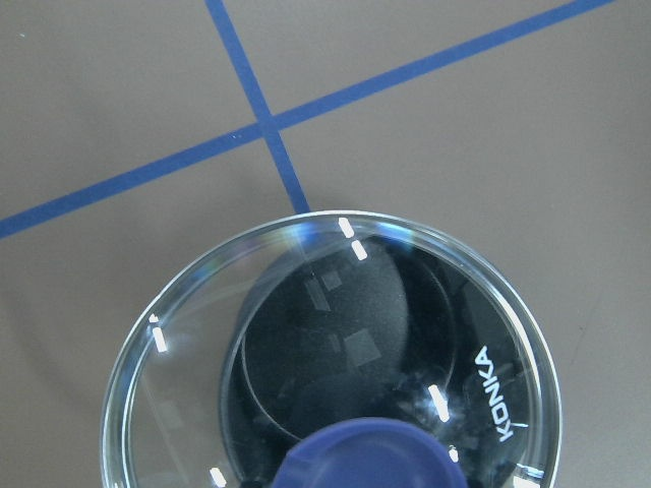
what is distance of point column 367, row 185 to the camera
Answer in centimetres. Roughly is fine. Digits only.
32
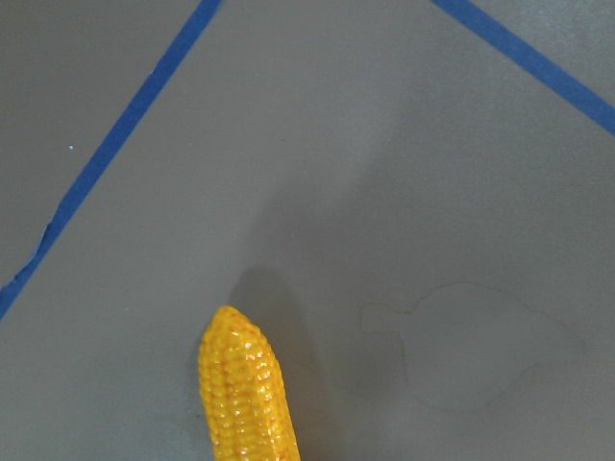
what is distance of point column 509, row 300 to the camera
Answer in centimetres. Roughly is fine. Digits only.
21
